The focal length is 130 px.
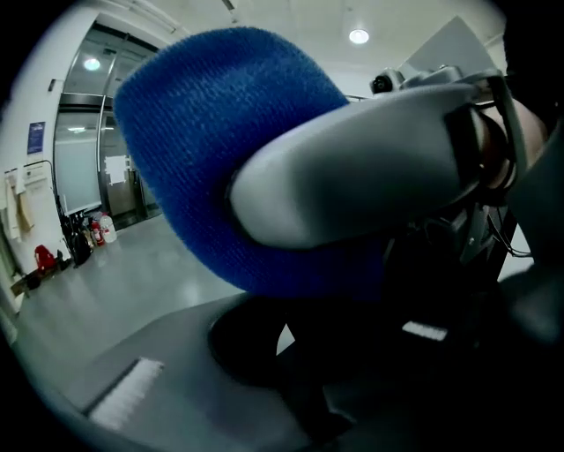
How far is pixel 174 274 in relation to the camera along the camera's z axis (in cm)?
106.6

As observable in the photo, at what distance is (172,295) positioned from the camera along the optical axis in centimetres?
86.0

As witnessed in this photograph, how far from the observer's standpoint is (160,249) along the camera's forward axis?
141.1cm

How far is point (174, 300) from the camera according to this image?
2.695 feet

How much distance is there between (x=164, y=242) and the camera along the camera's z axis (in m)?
1.576

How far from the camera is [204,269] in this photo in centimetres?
120.0

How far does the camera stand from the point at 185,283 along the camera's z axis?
100.0cm

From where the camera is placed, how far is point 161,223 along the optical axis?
2.166 metres

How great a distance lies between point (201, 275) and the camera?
1.117m
